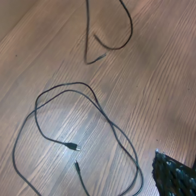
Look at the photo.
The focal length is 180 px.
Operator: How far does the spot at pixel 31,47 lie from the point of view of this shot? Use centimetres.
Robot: 62.6
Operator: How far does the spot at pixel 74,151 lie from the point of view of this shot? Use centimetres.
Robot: 50.8
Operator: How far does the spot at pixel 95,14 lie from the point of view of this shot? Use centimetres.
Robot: 70.2
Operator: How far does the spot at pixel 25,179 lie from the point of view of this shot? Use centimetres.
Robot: 46.6
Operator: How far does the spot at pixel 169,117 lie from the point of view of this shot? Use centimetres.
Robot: 57.1
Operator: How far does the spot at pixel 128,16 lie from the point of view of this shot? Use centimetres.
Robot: 71.1
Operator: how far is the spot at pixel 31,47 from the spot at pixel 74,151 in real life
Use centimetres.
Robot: 40.3
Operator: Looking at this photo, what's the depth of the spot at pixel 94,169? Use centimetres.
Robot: 49.5
